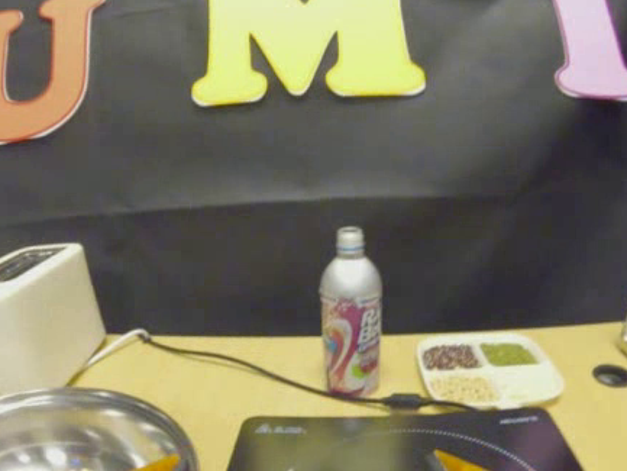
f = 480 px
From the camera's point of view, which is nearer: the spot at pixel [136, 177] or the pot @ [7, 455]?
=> pot @ [7, 455]
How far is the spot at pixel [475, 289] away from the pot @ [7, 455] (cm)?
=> 70
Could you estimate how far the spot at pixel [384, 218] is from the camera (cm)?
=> 72
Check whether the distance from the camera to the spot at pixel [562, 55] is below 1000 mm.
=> yes
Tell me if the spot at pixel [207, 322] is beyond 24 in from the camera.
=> yes
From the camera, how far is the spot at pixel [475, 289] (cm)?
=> 73
